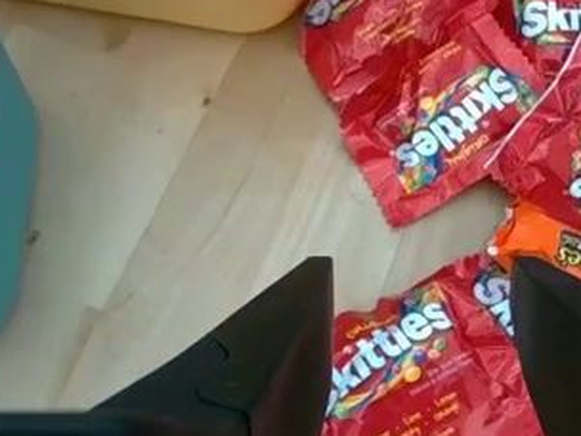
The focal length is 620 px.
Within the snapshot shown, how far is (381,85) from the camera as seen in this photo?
0.253 m

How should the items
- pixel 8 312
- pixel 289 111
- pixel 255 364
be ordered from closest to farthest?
pixel 255 364 → pixel 8 312 → pixel 289 111

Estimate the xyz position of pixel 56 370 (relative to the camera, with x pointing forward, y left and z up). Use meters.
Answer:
(0.234, 0.081, -0.053)

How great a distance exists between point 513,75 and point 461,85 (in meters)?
0.022

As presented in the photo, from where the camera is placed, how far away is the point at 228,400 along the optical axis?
0.202 feet

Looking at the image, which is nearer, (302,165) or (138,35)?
(302,165)

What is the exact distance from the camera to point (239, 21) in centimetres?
25.8

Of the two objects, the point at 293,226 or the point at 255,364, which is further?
the point at 293,226

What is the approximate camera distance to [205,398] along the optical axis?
0.062 metres

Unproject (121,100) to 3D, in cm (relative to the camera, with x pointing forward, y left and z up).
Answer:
(26.6, 6.9, 4.9)

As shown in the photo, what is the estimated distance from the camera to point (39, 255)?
248 millimetres

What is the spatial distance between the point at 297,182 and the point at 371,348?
0.245 feet

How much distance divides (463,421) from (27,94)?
0.700ft

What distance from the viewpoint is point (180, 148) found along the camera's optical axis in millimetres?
258

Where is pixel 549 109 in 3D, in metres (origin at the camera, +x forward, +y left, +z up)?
(0.229, -0.101, 0.042)

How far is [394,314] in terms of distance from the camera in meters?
0.218

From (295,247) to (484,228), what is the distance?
0.246ft

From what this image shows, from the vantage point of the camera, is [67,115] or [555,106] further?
[67,115]

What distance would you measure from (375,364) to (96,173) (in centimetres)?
13.3

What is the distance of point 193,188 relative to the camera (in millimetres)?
252

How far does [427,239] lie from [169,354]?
0.104 metres

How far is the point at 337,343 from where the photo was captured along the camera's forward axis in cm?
22.0

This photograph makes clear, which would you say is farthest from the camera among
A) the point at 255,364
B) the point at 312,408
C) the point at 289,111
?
the point at 289,111
